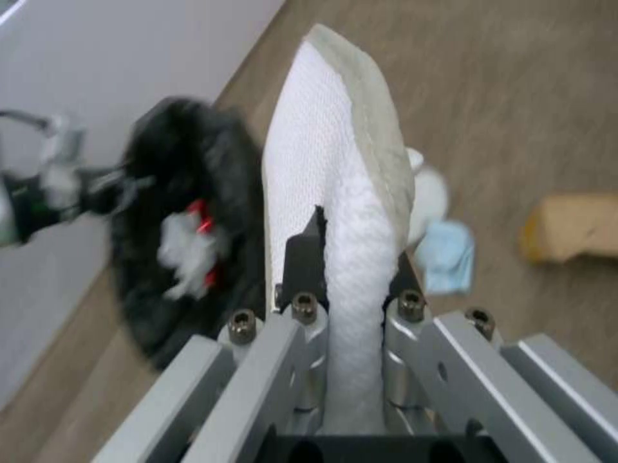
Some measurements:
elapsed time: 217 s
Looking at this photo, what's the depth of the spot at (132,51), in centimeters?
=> The camera sees the spot at (132,51) at a depth of 76 cm.
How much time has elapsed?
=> 217 seconds have elapsed.
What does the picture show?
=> A metal gripper holds a white textured cloth with a pale border above a brownish floor, with a black-lined bin and a few scattered objects nearby.
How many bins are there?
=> Just one
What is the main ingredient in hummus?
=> Chickpeas
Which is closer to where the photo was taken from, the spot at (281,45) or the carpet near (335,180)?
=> Out of the spot at (281,45) and the carpet near (335,180), closest to the camera is the carpet near (335,180).
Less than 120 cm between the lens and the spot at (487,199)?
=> Yes
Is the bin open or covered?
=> The bin is open, with some rubbish visible inside.
